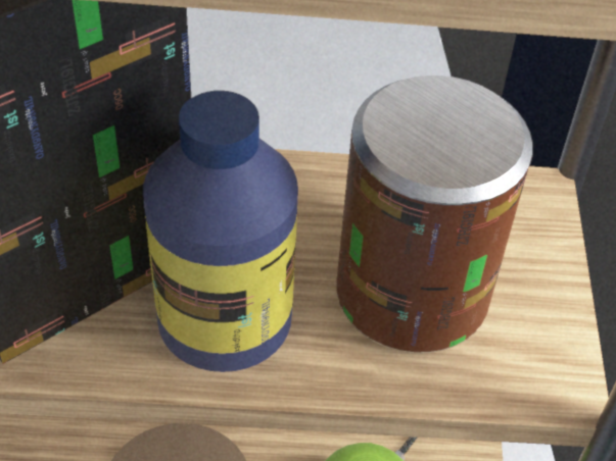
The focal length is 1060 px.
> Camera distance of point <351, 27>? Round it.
~103 centimeters
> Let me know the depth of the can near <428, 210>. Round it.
~41 centimeters
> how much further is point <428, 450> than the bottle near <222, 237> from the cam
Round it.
~30 centimeters
